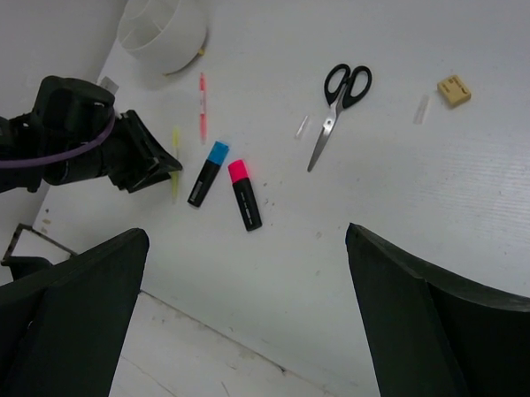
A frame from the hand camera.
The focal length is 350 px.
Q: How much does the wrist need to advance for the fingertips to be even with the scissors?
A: The approach-axis offset between the TCP and the scissors is 31.1 centimeters.
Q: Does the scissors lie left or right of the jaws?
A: Compared with the jaws, the scissors are off to the right.
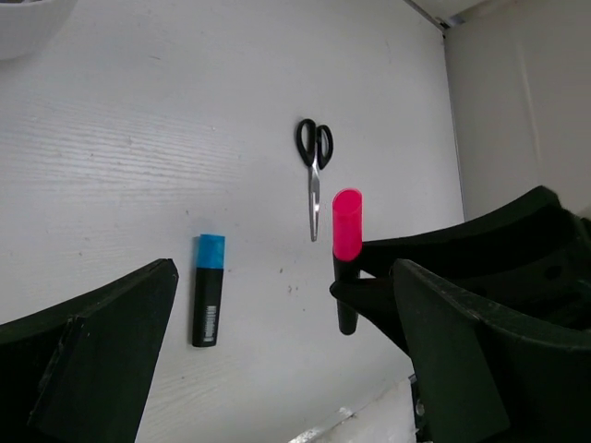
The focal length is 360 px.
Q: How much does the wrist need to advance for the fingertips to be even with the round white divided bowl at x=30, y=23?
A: The approach-axis offset between the TCP and the round white divided bowl is 14.0 centimeters.
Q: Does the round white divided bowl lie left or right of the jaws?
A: Compared with the jaws, the round white divided bowl is off to the left.
